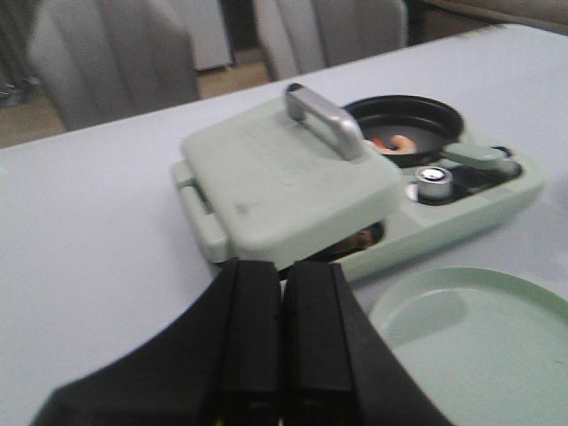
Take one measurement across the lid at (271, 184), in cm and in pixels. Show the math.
Actual span ≈ 16.1 cm
Endpoints: (210, 215), (362, 140)
Span in the image = √((362 − 210)² + (215 − 140)²) = 169 px
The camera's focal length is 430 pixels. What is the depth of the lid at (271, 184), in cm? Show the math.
Depth = focal length × actual span / span in the image = 430 × 16.1 / 169 = 41.0 cm
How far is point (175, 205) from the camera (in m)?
0.589
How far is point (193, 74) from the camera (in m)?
1.438
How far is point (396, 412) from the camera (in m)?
0.065
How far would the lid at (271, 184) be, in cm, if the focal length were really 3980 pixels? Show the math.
Depth = focal length × actual span / span in the image = 3980 × 16.1 / 169 = 379.2 cm
